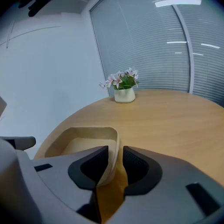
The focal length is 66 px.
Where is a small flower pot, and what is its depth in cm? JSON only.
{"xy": [124, 94], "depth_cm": 34.8}
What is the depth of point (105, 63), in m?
0.83
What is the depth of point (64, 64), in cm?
65.1
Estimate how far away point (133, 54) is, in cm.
56.7
